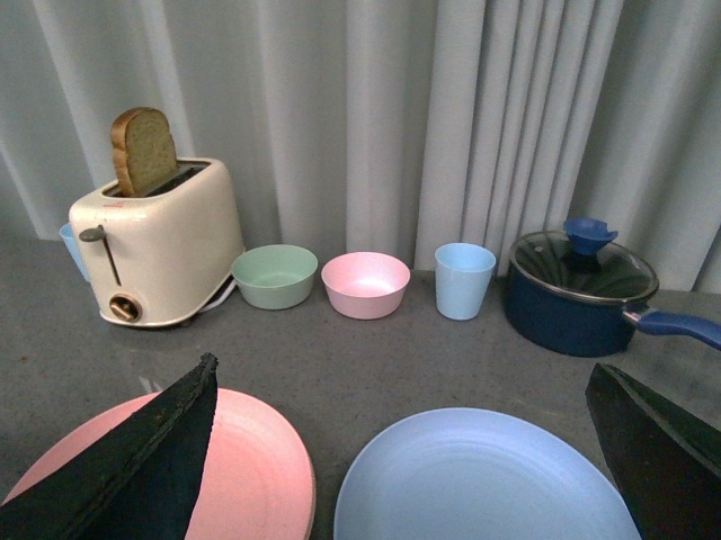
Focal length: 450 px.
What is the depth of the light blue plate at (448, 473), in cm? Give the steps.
Physical size ~ 20.8 cm
Edges: (347, 474), (602, 474)
Apparent size = 602 - 347 = 255 px
Distance = focal length * physical size / apparent size = 450 * 20.8 / 255 = 36.7 cm
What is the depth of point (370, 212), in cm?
64.4
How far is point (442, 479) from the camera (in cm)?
37.9
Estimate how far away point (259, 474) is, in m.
0.372
